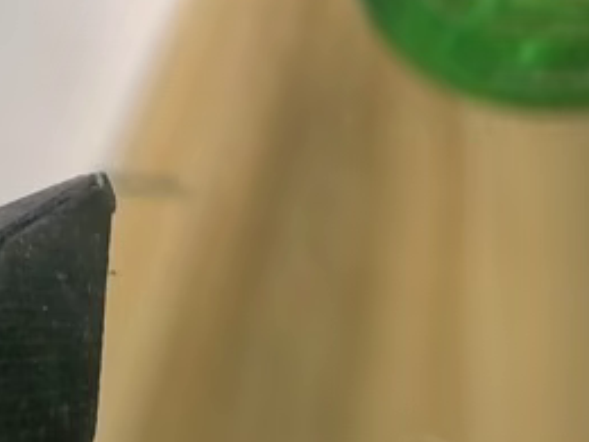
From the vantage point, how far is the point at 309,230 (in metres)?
0.430

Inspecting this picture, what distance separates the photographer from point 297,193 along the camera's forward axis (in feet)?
1.469

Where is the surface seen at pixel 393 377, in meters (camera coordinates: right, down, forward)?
(0.040, 0.062, 0.372)

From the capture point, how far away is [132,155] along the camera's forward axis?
0.483 m

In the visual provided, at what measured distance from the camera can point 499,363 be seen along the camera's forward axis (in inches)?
14.64

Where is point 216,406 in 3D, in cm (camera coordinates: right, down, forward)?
(-3.1, 7.3, 37.1)

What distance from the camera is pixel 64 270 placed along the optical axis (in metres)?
0.092

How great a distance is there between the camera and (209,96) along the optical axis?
0.513m

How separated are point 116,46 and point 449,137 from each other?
0.224 metres

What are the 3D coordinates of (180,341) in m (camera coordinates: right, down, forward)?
(-0.049, 0.050, 0.394)

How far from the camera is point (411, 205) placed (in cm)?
43.5

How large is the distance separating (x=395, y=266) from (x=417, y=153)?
0.245 ft

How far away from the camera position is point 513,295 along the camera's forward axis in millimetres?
394

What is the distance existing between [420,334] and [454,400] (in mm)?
34

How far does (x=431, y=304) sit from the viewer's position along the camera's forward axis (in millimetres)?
395
